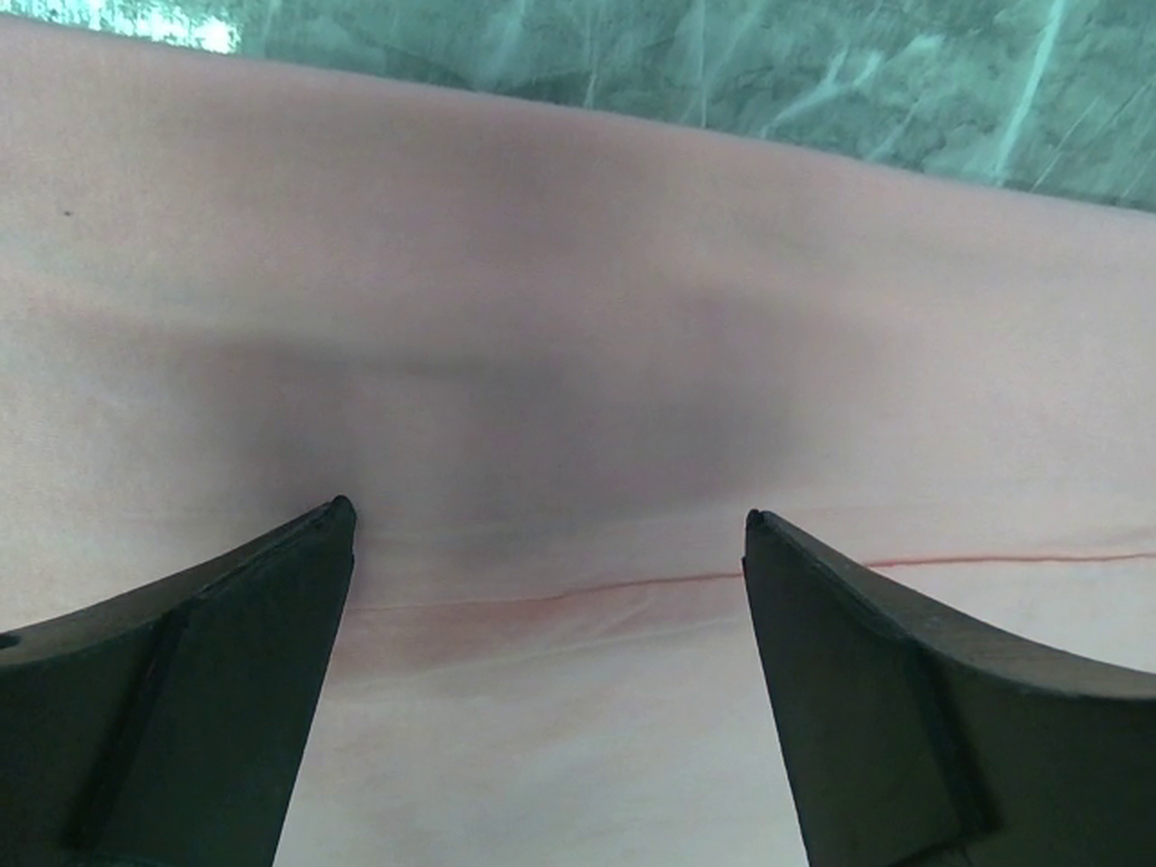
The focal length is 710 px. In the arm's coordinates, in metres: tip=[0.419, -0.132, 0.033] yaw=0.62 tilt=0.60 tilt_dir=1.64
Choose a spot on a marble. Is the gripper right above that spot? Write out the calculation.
Marble: at (1025, 94)
Where the gripper would land: (524, 486)
Gap right in the image ~ 0.121 m
Gap up in the image ~ 0.087 m
Image right, in the arm's axes = (cos(yaw), sin(yaw)) = (cos(0.62), sin(0.62)) = (0.814, 0.581)
Image up, in the arm's axes = (-sin(yaw), cos(yaw)) = (-0.581, 0.814)
Move = gap right * image right + gap up * image up = 0.121 * (0.814, 0.581) + 0.087 * (-0.581, 0.814) = (0.048, 0.141) m
New position = tip + move = (0.419, -0.132) + (0.048, 0.141) = (0.467, 0.009) m
Distance to move = sqrt(0.048**2 + 0.141**2) = 0.149 m
Lined up (within 0.02 m)? 0.149 >= 0.02, so no
